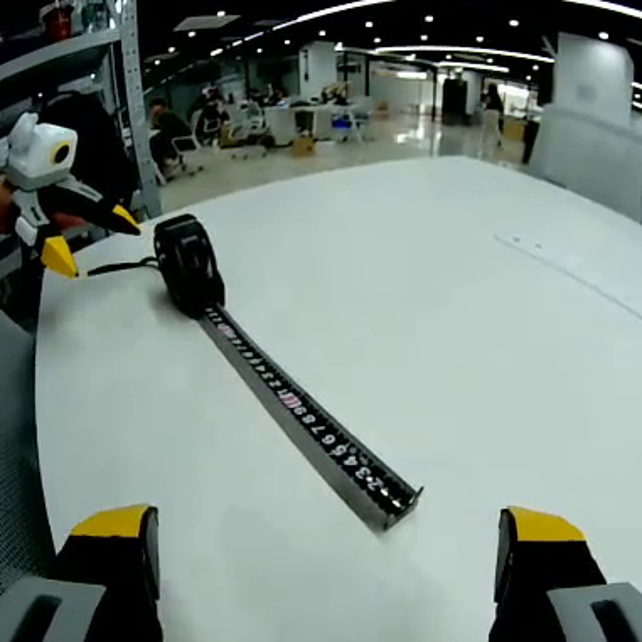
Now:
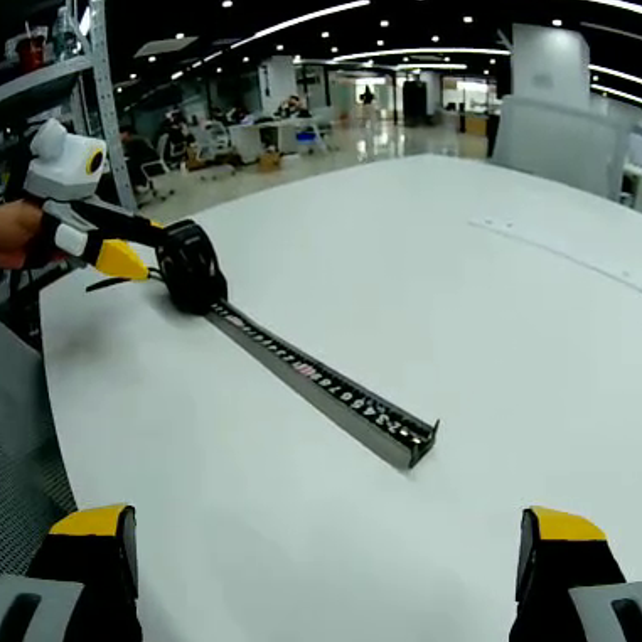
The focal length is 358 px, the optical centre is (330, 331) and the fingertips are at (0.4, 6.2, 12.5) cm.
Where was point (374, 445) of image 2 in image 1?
[351, 499]
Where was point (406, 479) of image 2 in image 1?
[380, 542]
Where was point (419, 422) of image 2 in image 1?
[402, 482]
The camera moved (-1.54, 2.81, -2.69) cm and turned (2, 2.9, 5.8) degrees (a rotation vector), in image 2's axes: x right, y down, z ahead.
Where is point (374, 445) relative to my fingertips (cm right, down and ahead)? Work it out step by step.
In image 1: (351, 499)
Lens distortion: too large to triangulate
Depth ≈ 19.8 cm
Right of the camera ≈ 2.6 cm
Down from the camera ≈ 6.6 cm
From the fingertips = (right, down, depth) - fingertips = (2.6, 6.6, 19.8) - (0.4, 6.2, 12.5) = (2.2, 0.4, 7.3) cm
If I closed now, would that point be between the fingertips? no
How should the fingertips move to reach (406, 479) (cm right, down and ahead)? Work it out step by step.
In image 1: (380, 542)
Lens distortion: too large to triangulate
Depth ≈ 17.8 cm
Right of the camera ≈ 4.1 cm
Down from the camera ≈ 8.0 cm
From the fingertips = (right, down, depth) - fingertips = (4.1, 8.0, 17.8) - (0.4, 6.2, 12.5) = (3.7, 1.8, 5.3) cm
If I closed now, would that point be between the fingertips? no
